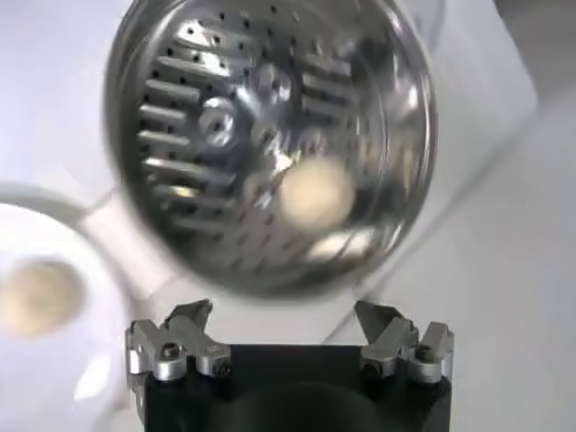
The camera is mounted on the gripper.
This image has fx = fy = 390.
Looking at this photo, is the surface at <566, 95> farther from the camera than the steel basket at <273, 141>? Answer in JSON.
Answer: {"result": true}
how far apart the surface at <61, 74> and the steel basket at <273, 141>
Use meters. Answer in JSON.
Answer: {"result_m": 0.275}
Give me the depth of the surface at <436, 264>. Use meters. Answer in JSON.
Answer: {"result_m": 0.550}
